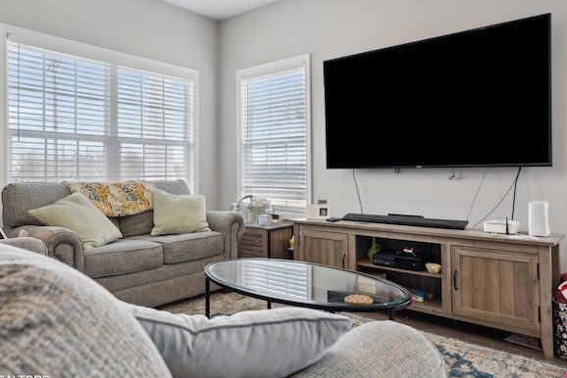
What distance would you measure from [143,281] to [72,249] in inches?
23.6

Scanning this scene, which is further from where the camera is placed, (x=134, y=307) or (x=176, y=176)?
(x=176, y=176)

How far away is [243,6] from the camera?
4.41 meters

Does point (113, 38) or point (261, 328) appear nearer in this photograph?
point (261, 328)

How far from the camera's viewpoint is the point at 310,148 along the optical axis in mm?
4024

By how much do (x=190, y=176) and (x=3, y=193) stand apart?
200cm

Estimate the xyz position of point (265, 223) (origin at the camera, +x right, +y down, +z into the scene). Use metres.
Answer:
(-0.18, 0.35, 3.96)

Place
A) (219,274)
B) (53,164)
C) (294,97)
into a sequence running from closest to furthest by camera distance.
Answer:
(219,274) → (53,164) → (294,97)

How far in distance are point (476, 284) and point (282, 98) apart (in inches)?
104

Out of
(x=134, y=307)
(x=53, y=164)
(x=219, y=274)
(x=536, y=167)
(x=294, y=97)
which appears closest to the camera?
(x=134, y=307)

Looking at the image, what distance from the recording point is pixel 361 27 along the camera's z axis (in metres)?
3.68

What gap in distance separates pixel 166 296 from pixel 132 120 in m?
1.95

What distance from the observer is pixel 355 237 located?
3151 mm

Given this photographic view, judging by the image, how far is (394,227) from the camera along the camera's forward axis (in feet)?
9.64

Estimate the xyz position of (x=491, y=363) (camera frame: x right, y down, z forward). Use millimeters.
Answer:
(1137, 956, 2200)

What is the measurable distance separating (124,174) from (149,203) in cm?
61

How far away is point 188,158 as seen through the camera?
15.2 feet

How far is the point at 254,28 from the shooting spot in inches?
177

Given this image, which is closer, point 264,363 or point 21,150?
point 264,363

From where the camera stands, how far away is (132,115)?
13.4 ft

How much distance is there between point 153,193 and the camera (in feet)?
12.1

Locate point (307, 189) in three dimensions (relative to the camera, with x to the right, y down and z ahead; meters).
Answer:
(0.24, 0.00, 4.06)

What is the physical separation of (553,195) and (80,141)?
3.86 meters
